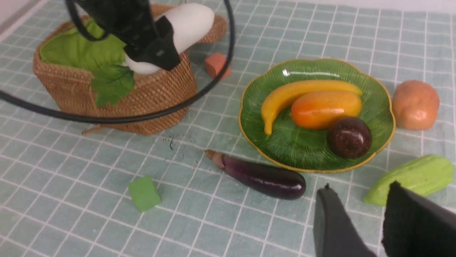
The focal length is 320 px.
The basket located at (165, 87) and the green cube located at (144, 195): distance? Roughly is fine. Roughly 18 centimetres in a straight line.
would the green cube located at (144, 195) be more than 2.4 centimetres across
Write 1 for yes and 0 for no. 1
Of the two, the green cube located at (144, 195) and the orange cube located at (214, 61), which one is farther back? The orange cube lies farther out.
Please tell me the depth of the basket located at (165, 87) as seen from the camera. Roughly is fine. It's about 54 centimetres away.
